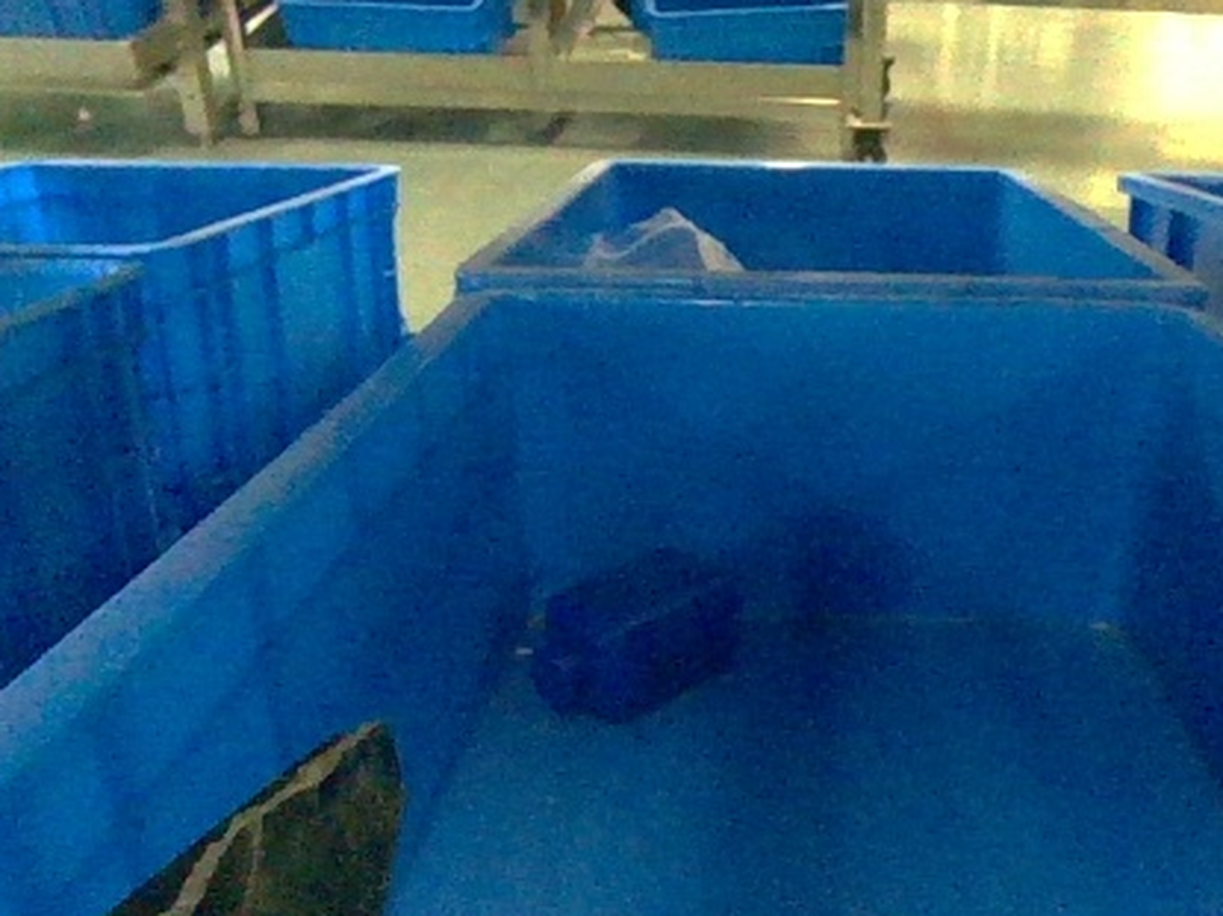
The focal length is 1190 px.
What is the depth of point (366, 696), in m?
0.352
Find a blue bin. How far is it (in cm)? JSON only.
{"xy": [985, 240], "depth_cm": 96.6}
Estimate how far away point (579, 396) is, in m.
0.536
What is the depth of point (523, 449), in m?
0.543
